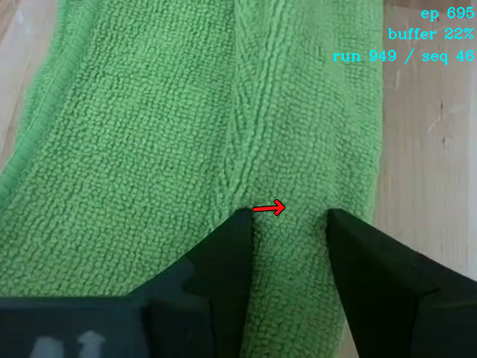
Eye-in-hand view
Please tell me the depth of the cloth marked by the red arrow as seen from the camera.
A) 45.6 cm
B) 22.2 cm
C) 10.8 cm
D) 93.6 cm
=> C
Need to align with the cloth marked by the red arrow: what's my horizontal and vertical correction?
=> left: 0.2 cm; up: 0.6 cm
